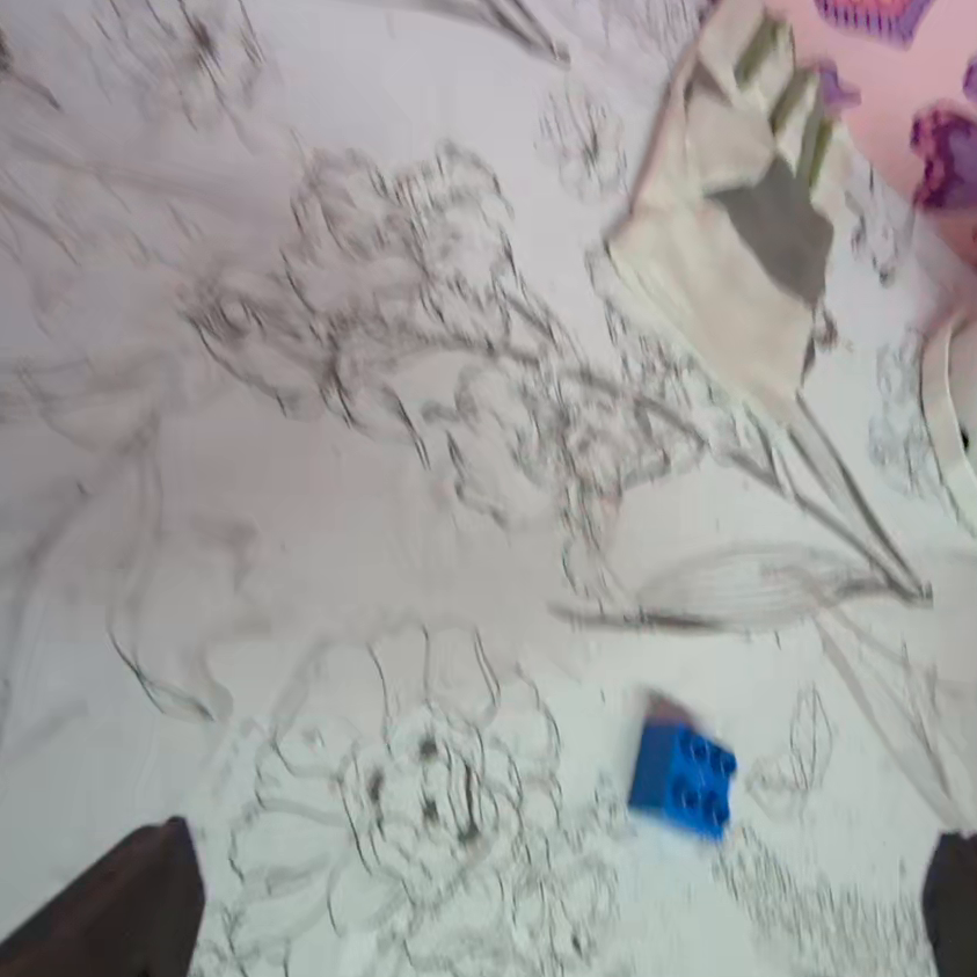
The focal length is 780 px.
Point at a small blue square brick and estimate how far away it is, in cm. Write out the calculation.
Position in the image: (686, 768)
Edge pixels: (637, 767), (728, 790)
Size in pixels = √((728 - 637)² + (790 - 767)²) = 94 px
Actual size ≈ 3.5 cm
Distance from the camera = focal length × actual size / size in pixels = 780 × 3.5 / 94 = 29.0 cm
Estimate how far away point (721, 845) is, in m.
0.307
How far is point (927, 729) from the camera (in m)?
0.414
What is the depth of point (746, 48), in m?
0.471
